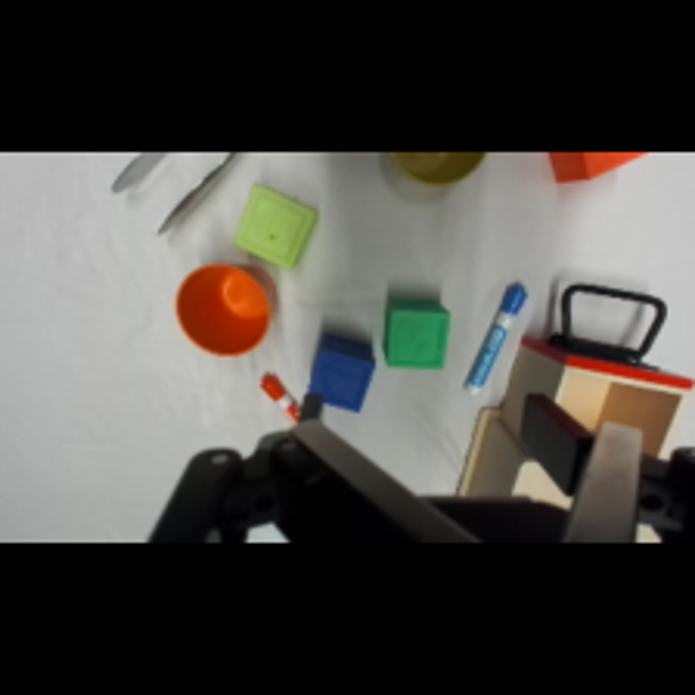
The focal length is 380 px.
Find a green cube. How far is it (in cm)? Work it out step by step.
Location: (277, 228)
Opposite edges: (245, 214), (304, 241)
Span in the image = √((304 − 245)² + (241 − 214)²) = 65 px
Physical span ≈ 5.5 cm
Depth = focal length × physical span / span in the image = 380 × 5.5 / 65 = 32.2 cm
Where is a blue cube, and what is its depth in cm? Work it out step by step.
Location: (342, 370)
Opposite edges: (334, 403), (351, 343)
Span in the image = √((351 − 334)² + (403 − 343)²) = 62 px
Physical span ≈ 6.2 cm
Depth = focal length × physical span / span in the image = 380 × 6.2 / 62 = 38.0 cm
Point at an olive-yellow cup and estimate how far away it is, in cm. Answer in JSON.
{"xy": [426, 169], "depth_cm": 34.7}
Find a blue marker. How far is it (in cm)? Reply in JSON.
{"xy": [516, 296], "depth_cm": 37.6}
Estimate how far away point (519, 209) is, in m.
0.361
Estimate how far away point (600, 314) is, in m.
0.394
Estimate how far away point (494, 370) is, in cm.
41.6
